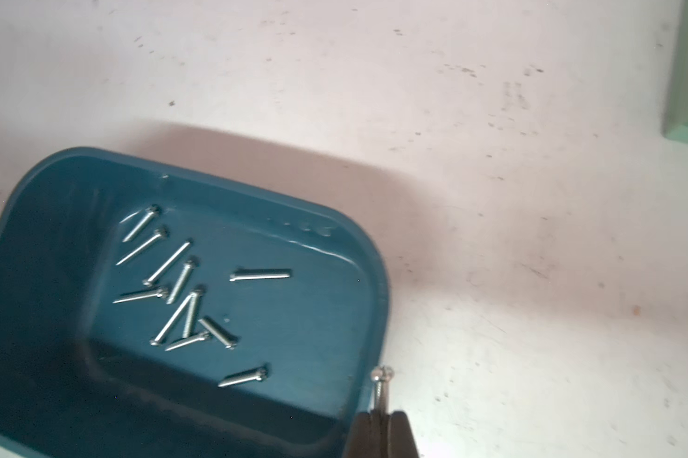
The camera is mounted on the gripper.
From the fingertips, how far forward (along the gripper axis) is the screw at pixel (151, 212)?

The screw at pixel (151, 212) is 17.2 cm ahead.

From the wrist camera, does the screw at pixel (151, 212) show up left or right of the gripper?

My answer: left.

